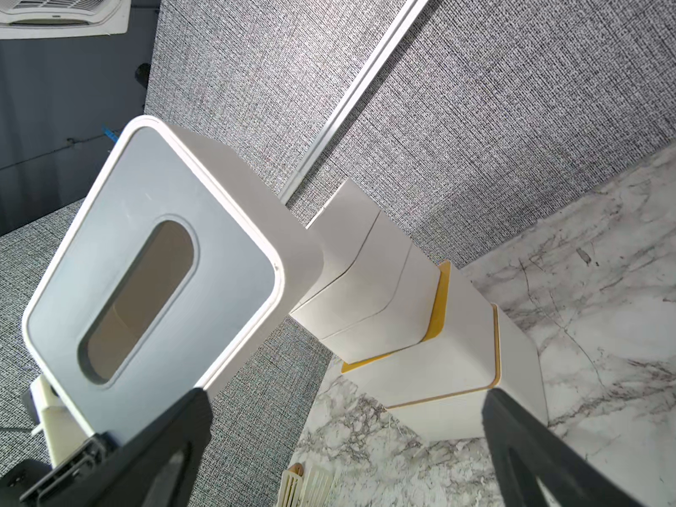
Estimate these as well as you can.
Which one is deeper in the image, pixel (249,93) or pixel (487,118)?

pixel (249,93)

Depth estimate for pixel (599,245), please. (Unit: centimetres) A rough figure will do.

44

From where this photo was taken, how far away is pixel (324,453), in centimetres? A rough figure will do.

73

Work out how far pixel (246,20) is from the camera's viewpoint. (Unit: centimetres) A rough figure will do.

63

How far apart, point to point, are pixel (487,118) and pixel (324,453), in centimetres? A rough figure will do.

82

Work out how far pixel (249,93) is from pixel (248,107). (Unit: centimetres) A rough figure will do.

4

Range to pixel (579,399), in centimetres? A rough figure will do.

34

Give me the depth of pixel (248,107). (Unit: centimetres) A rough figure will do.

75

